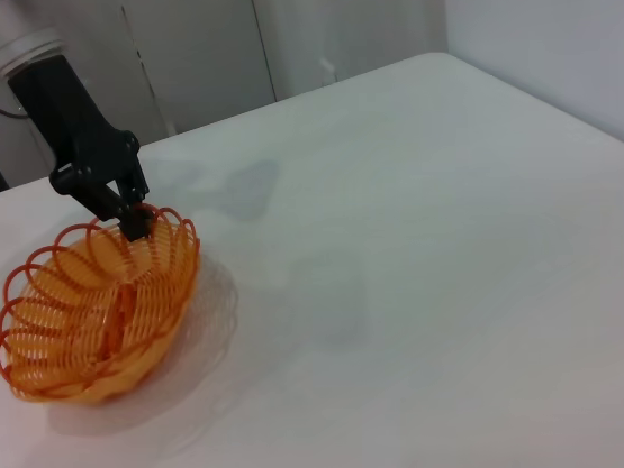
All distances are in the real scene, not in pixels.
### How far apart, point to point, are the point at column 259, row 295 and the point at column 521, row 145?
295 millimetres

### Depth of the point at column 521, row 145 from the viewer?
637 millimetres

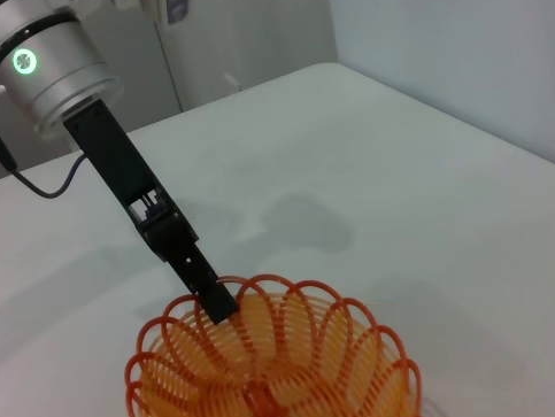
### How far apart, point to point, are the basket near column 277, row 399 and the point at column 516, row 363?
147 millimetres

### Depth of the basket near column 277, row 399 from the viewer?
399 millimetres

